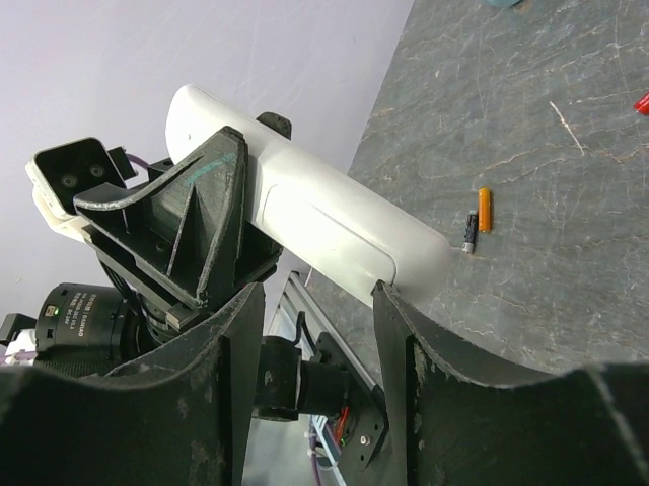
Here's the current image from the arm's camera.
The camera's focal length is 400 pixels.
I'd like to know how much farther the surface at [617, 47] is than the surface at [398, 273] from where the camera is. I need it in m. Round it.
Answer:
0.16 metres.
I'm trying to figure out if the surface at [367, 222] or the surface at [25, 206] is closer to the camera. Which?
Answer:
The surface at [367, 222].
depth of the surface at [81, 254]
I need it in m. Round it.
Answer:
0.64 metres.
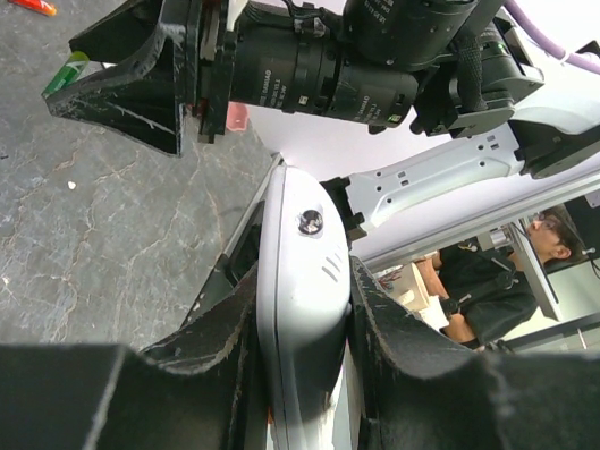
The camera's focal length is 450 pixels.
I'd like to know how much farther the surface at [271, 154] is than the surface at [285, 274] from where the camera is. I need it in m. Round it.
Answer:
0.75 metres.
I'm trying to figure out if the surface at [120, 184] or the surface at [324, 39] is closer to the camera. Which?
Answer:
The surface at [324, 39].
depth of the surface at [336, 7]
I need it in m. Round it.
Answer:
0.73 metres.
